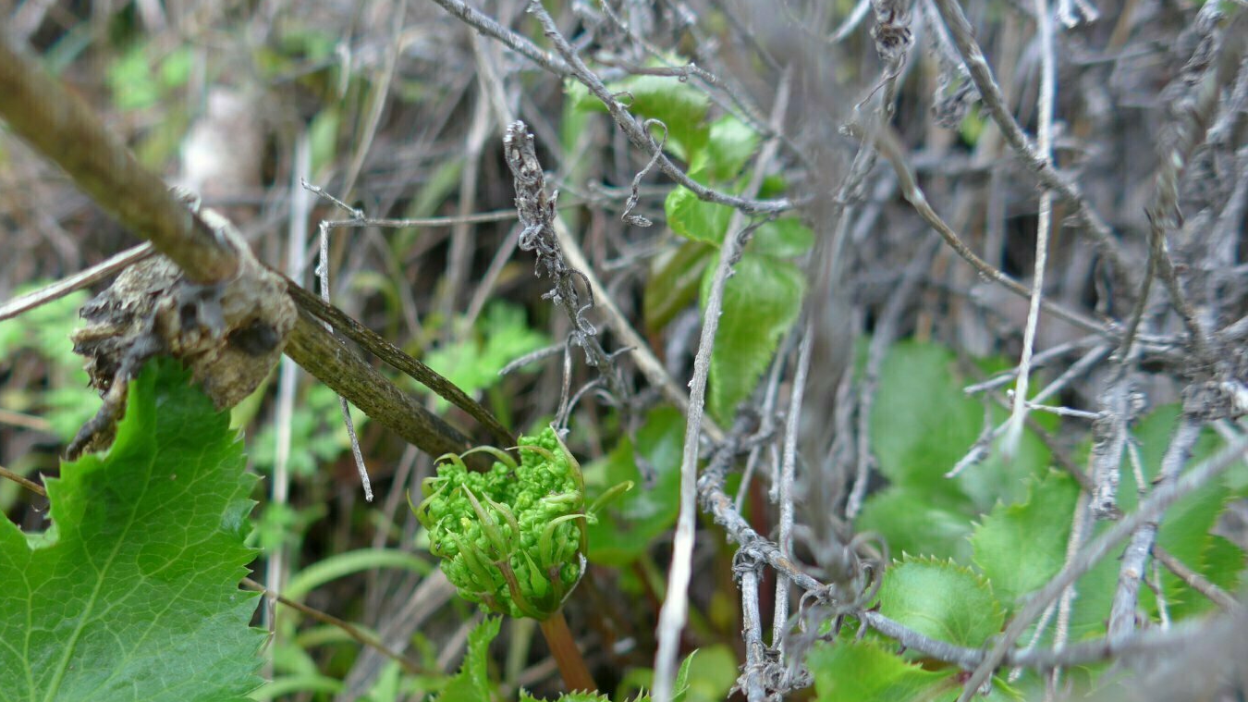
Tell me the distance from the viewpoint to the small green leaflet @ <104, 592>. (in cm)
About 17.2 centimetres
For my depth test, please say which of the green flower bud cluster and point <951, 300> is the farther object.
Point <951, 300>
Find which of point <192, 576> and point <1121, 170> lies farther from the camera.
Point <1121, 170>
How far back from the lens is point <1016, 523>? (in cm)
About 18.2 centimetres
